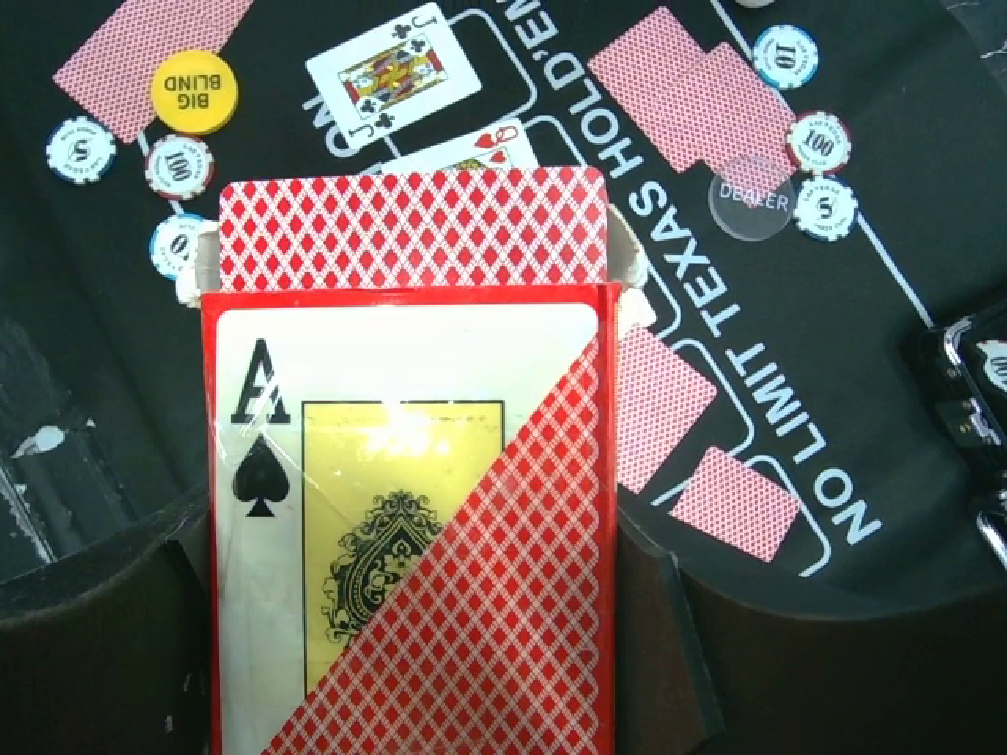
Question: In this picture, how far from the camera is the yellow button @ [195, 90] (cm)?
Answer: 39.7 centimetres.

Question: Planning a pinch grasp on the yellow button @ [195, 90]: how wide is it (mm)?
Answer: It measures about 49 millimetres.

